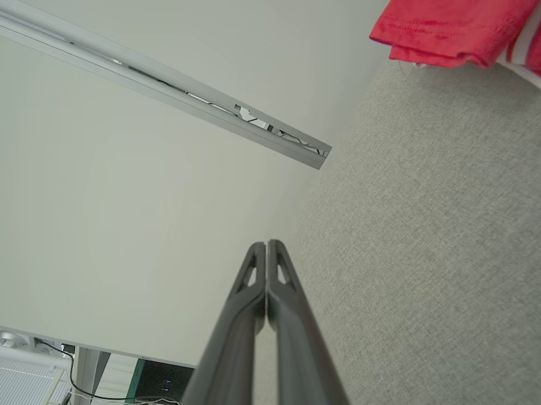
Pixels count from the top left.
Depth reading at point column 351, row 67? In cm, please. No need to be exact.
Answer: around 63 centimetres
Between point column 506, row 318 and point column 127, row 158, how far is it? In cm, please. No need to be exact.
Answer: around 76 centimetres
Who's farther from the camera here, point column 127, row 158 or point column 506, row 318?
Answer: point column 127, row 158
In this picture, how far from the camera is point column 175, row 186? In cm, please. No need to be exact.
Answer: around 74 centimetres
Let me check the distance from point column 351, row 67 to point column 456, row 375. In cm, please. No need to be exact.
Answer: around 63 centimetres
point column 235, row 134 further than 120 centimetres from cam
Return a boolean.
Answer: false
From the camera, how far is point column 456, row 375? In cm, please. No need to be exact.
Answer: around 13 centimetres
